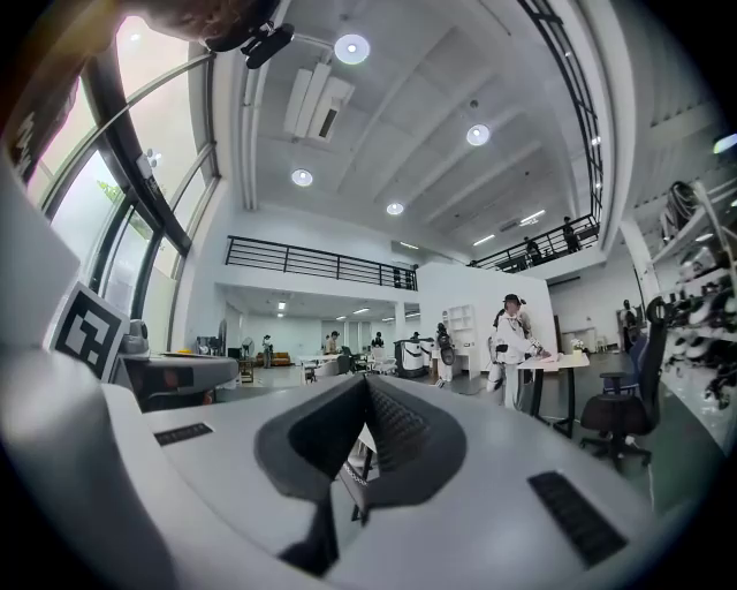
- For the spot at (326, 290) and the spot at (249, 339), whose distance to the camera is larger?
- The spot at (249, 339)
- how far is the spot at (249, 339) from the spot at (326, 290) in real life
- 4.15 metres
- How far does the spot at (326, 240) lie from the point of view of this shot?
- 5.23 metres
- Depth reading at the spot at (306, 264)?
- 4.72 metres
- Which is farther from the spot the photo was taken from, the spot at (318, 247) or the spot at (466, 322)?
- The spot at (318, 247)
- Estimate the camera's range to the spot at (438, 257).
- 8.35 metres
